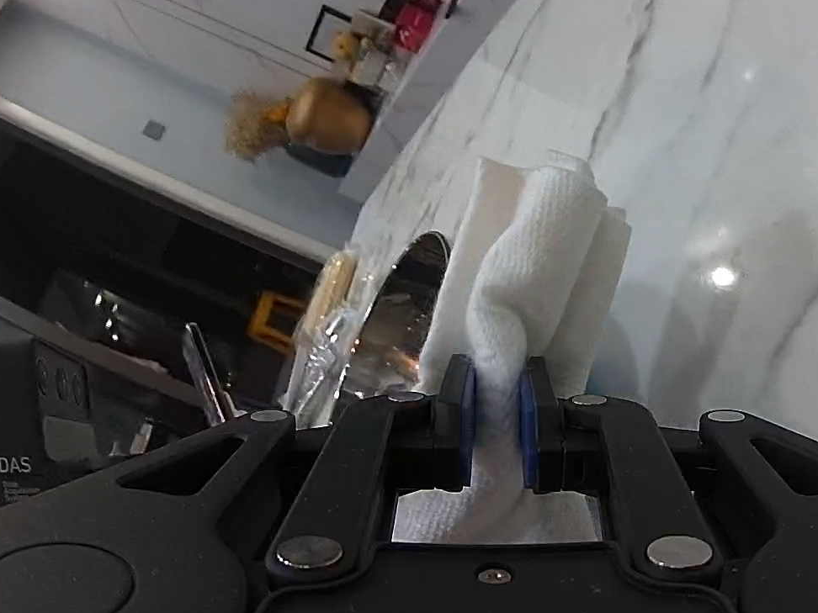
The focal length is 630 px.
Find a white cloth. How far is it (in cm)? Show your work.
Location: (539, 252)
Edge pixels: (426, 341), (592, 359)
Apparent span = sqrt((592 - 426)^2 + (359 - 341)^2) = 167 px
Actual span ≈ 4.0 cm
Depth = focal length * actual span / apparent span = 630 * 4.0 / 167 = 15.1 cm
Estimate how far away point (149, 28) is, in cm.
267.6
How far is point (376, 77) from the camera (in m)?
2.275
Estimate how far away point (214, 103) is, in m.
3.018
